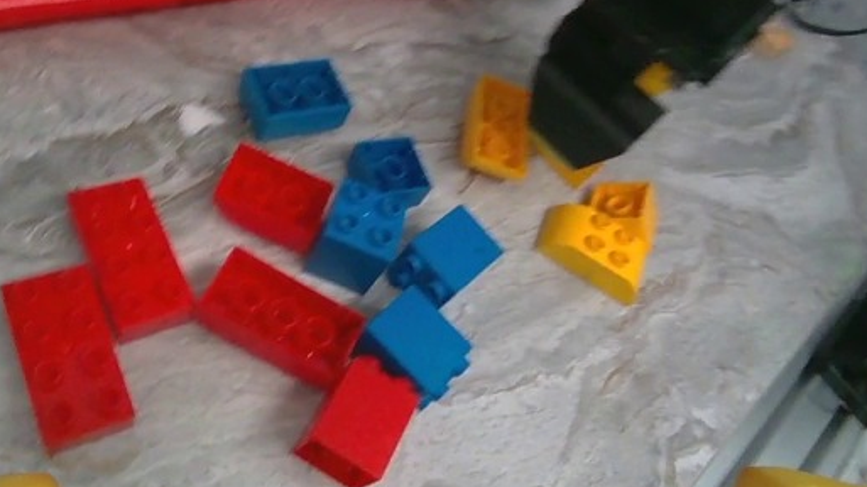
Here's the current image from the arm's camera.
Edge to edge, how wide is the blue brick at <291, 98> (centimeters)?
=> About 4 centimeters.
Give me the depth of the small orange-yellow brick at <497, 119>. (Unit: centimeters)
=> About 37 centimeters.
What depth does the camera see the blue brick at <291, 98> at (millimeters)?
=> About 331 millimeters.
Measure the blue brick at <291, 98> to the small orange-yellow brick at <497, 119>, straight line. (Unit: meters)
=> About 0.12 meters.
